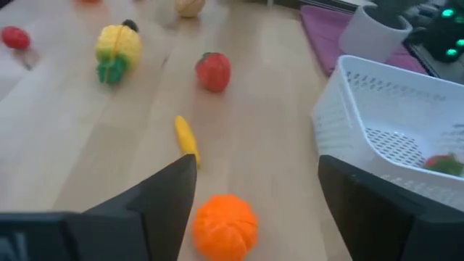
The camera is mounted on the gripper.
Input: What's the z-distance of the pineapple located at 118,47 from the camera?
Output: approx. 26.9 centimeters
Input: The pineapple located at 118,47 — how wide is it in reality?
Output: approx. 5.1 centimeters
